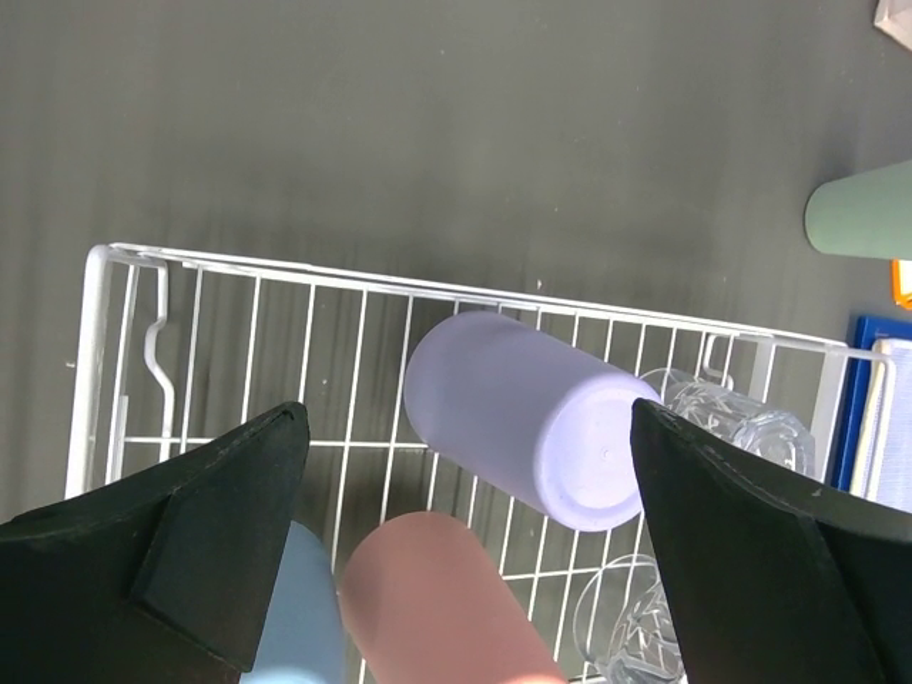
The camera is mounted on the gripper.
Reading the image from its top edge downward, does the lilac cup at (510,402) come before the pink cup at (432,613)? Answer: Yes
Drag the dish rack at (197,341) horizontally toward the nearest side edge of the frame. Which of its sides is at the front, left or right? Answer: Left
